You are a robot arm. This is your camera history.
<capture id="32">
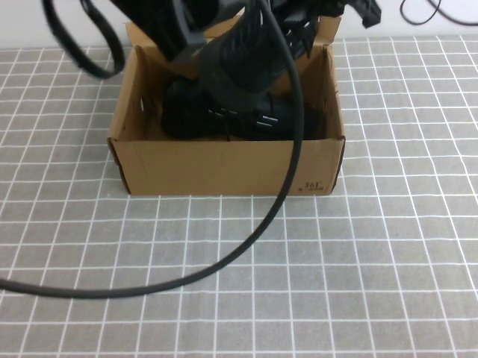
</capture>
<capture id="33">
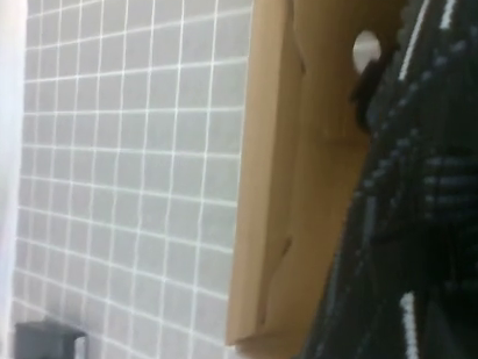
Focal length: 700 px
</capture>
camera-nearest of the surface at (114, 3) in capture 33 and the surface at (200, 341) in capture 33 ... The surface at (200, 341) in capture 33
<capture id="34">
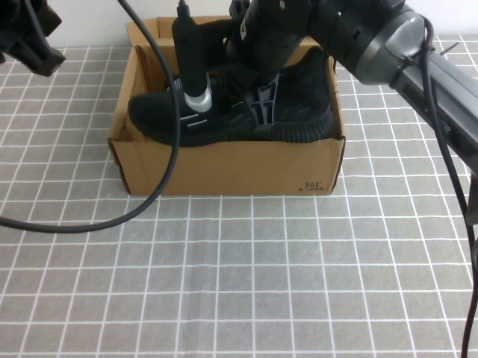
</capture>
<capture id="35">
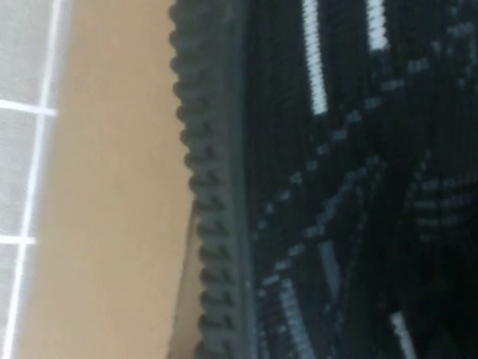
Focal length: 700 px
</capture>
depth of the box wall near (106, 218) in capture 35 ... 7.4 inches
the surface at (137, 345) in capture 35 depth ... 6.3 inches
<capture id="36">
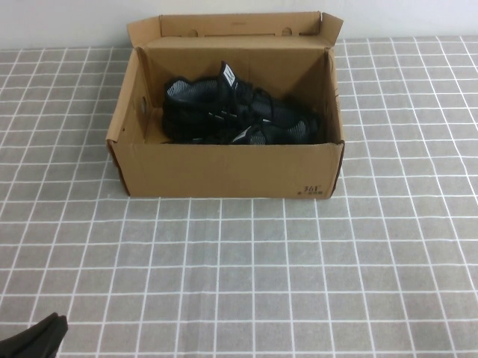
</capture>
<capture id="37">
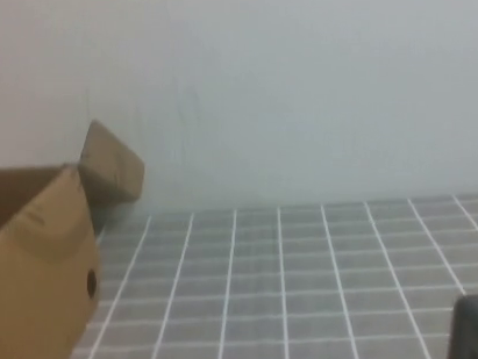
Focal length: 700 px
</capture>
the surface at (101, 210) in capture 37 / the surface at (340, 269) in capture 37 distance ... 11.0 inches
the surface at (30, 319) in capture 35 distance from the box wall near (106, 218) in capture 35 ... 3.2 inches
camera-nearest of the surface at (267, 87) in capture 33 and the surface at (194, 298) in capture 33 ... The surface at (267, 87) in capture 33
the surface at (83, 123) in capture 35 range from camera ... 8.7 inches
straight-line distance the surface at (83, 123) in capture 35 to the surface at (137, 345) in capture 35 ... 3.4 inches
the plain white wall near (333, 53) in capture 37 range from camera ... 26.5 inches
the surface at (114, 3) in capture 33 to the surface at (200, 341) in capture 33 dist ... 14.4 inches
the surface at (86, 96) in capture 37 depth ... 27.7 inches
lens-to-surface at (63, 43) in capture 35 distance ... 10.1 inches
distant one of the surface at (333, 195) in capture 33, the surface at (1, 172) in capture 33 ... The surface at (1, 172) in capture 33
